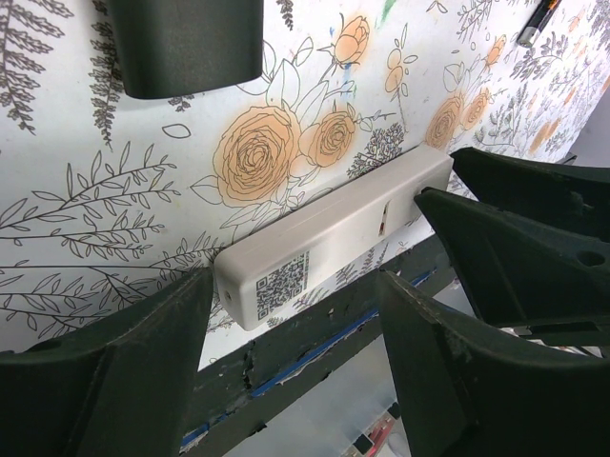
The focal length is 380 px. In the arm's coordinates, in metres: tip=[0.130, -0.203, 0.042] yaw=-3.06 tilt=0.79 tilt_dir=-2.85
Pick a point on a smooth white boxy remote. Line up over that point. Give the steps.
Smooth white boxy remote: at (263, 271)
Going straight down, the gripper lands at: (283, 268)
Error right in the image ≈ -0.010 m
Error up in the image ≈ 0.005 m
Image right, in the arm's axes = (cos(yaw), sin(yaw)) = (cos(-3.06), sin(-3.06)) = (-0.997, -0.082)
Image up, in the arm's axes = (-sin(yaw), cos(yaw)) = (0.082, -0.997)
Move = error right * image right + error up * image up = -0.010 * (-0.997, -0.082) + 0.005 * (0.082, -0.997) = (0.010, -0.004) m
New position = tip + move = (0.130, -0.203) + (0.010, -0.004) = (0.140, -0.207) m
Distance to move = sqrt(0.010^2 + (-0.004)^2) = 0.011 m
Lined up to begin with (within 0.02 m)? 0.011 < 0.02, so yes
